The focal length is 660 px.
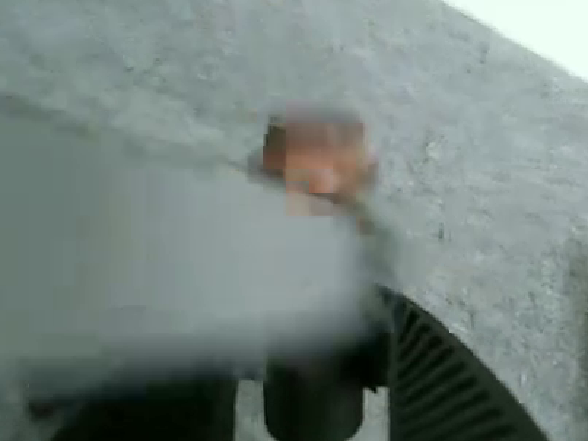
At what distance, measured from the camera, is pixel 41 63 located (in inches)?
11.69

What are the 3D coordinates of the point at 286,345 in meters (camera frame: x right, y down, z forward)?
(-0.001, 0.021, 0.111)

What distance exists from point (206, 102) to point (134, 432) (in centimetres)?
23.4

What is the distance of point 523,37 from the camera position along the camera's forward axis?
1.413ft

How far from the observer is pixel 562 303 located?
27.8cm

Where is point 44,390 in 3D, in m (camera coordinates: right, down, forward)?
(-0.071, 0.048, 0.199)

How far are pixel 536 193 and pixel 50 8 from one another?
10.14 inches

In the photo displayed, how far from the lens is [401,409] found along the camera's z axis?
0.095 meters

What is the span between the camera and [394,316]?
11.7cm

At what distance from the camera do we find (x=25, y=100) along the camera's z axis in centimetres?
28.0

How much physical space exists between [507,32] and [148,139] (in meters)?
0.275

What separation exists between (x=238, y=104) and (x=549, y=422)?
7.49 inches

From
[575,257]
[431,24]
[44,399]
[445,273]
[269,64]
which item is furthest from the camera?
[431,24]

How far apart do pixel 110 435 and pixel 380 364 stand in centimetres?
4.7

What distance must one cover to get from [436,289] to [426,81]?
152 mm

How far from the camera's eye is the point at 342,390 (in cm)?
11.5

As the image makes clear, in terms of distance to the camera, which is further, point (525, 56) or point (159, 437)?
point (525, 56)

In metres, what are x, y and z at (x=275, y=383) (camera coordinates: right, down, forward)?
(-0.003, 0.028, 0.115)

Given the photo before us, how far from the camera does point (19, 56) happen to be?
296mm

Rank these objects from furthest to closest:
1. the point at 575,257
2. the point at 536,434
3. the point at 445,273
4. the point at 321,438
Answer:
1. the point at 575,257
2. the point at 445,273
3. the point at 321,438
4. the point at 536,434

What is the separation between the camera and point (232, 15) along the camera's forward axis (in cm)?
36.3

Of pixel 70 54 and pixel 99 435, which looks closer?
pixel 99 435

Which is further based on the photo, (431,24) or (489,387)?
(431,24)
